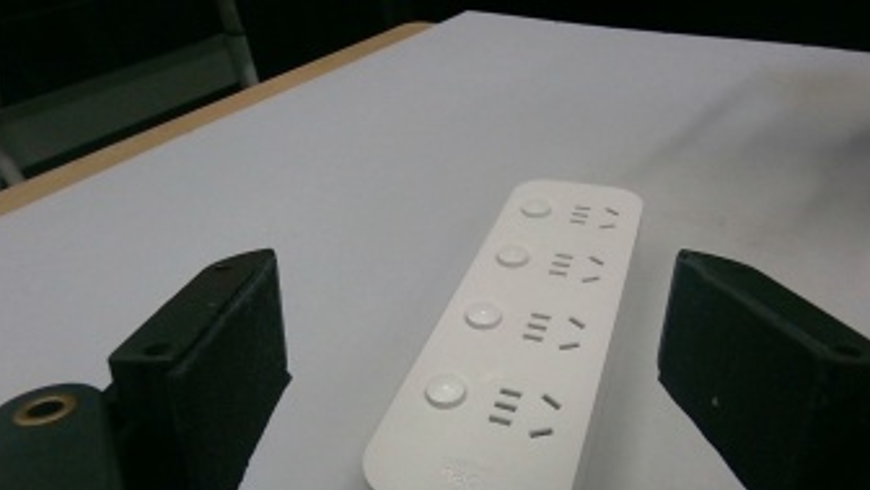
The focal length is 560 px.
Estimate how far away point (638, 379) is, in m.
0.238
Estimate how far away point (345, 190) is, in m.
0.391
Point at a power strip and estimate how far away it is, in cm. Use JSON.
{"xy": [495, 377], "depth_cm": 20.7}
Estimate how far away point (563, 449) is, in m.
0.181
